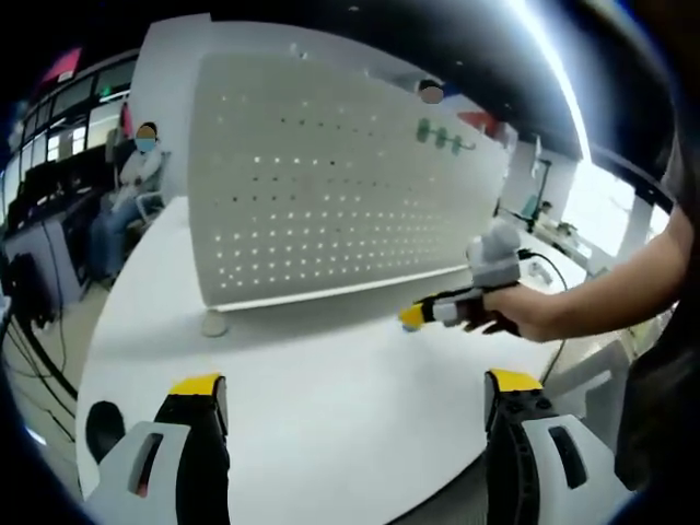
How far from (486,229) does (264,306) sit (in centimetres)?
62.2

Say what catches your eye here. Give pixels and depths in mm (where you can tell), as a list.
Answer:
- long ceiling light strip [561, 74]
- seated person [129, 186]
- wide white table [317, 405]: 235 mm
- large white pegboard [328, 186]: 316 mm

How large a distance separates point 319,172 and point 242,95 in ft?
0.496

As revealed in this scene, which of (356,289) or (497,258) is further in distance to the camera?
(356,289)

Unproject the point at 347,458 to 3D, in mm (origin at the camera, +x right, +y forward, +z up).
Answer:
(-6, 181, -199)

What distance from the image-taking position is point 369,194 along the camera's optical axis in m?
0.355

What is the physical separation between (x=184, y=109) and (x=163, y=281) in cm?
242.6

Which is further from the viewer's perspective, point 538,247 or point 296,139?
point 538,247

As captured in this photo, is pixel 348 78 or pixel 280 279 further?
pixel 280 279

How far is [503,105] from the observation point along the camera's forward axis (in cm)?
268.5

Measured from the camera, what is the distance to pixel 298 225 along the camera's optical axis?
0.325 m

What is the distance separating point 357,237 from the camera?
38.9 cm

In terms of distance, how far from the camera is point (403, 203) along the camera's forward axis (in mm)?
399

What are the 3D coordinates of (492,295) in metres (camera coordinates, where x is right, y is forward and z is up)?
(0.166, 0.240, -0.034)

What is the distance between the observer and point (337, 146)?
28.8 centimetres

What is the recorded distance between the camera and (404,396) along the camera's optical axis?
263mm

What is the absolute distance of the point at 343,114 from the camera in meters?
0.265

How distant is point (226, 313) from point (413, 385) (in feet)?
0.987
